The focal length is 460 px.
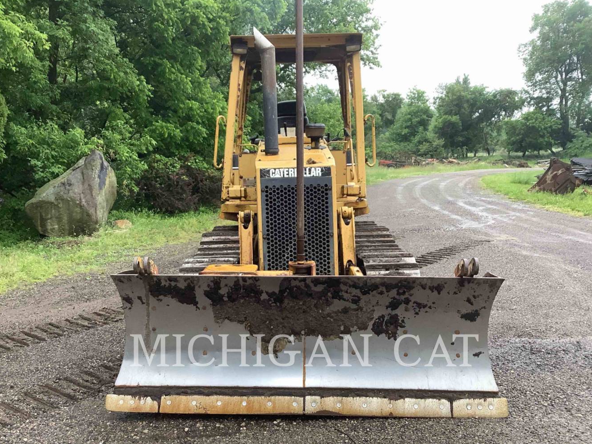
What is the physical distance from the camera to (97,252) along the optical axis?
8.34 metres

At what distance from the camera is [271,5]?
581 inches

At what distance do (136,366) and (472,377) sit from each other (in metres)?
2.17

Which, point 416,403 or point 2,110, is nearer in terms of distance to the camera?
point 416,403

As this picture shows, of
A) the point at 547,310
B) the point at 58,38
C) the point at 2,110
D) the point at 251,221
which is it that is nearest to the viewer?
the point at 251,221

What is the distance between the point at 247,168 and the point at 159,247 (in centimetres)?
441

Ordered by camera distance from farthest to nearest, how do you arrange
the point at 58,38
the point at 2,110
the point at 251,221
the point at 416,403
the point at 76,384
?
the point at 58,38
the point at 2,110
the point at 251,221
the point at 76,384
the point at 416,403

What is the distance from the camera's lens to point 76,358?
3.85 meters

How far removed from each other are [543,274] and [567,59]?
5098 centimetres

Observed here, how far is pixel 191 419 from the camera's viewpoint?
2.87m

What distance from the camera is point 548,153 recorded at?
163 feet

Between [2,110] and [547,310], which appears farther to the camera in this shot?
[2,110]

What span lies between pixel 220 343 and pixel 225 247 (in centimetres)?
149

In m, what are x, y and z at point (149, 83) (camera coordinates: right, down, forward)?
(-4.15, -3.93, 13.15)

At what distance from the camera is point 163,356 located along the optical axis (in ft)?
10.1

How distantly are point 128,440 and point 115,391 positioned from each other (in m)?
0.38

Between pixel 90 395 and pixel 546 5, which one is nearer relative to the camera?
pixel 90 395

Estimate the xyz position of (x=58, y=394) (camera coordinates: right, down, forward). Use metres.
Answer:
(-1.67, 1.21, 3.23)

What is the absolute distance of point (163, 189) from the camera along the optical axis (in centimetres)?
1308

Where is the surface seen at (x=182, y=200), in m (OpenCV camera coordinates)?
(-3.24, -0.62, 13.20)

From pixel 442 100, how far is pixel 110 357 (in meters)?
54.6

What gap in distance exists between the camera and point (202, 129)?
13.4 metres

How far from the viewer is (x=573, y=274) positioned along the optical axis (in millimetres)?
6554
